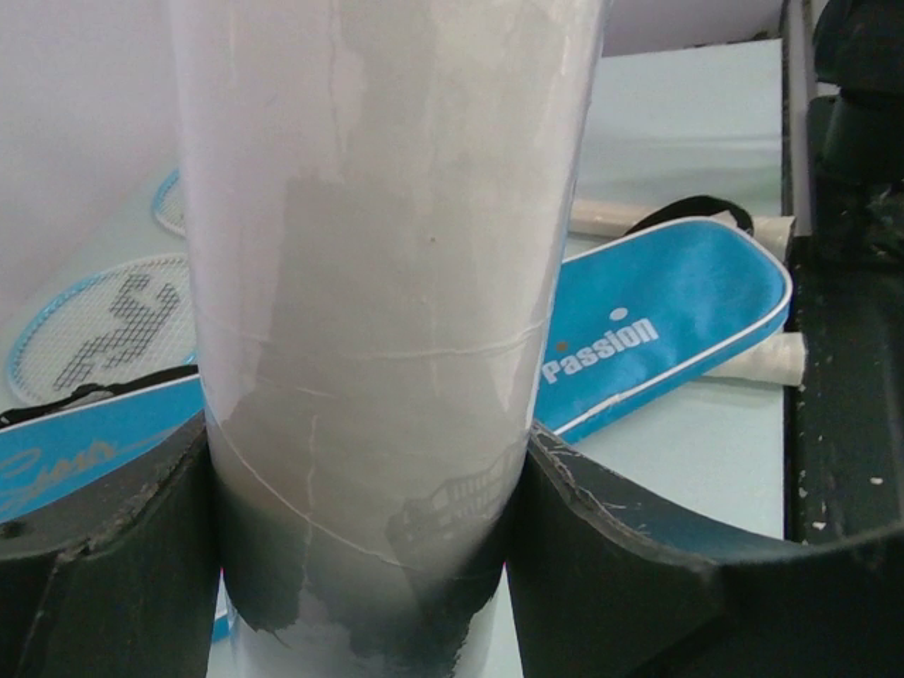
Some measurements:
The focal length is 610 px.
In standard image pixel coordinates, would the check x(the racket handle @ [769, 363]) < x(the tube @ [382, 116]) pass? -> No.
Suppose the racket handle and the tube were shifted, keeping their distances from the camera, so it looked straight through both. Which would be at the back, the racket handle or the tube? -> The racket handle.
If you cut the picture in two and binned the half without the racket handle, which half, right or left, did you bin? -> Left.
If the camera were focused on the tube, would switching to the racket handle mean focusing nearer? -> No.
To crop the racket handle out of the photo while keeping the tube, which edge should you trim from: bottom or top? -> Bottom.
